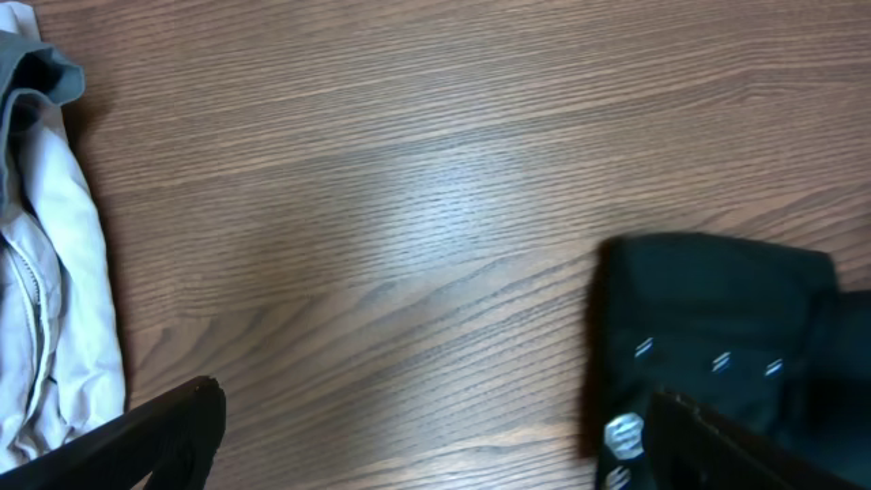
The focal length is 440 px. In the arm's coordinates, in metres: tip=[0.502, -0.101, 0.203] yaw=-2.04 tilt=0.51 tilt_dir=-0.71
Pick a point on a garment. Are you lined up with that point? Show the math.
Garment: at (61, 373)
Spot straight below the gripper: (394, 306)
Error right in the image: about -0.186 m
Error up in the image: about -0.034 m
Image right, in the arm's axes = (cos(yaw), sin(yaw)) = (cos(-2.04), sin(-2.04)) = (-0.452, -0.892)
Image up, in the arm's axes = (-sin(yaw), cos(yaw)) = (0.892, -0.452)
Move = error right * image right + error up * image up = -0.186 * (-0.452, -0.892) + (-0.034) * (0.892, -0.452) = (0.054, 0.181) m
New position = tip + move = (0.502, -0.101) + (0.054, 0.181) = (0.556, 0.080) m
Length of the move = sqrt(0.054^2 + 0.181^2) = 0.189 m
Lined up (within 0.02 m)? 0.189 >= 0.02, so no
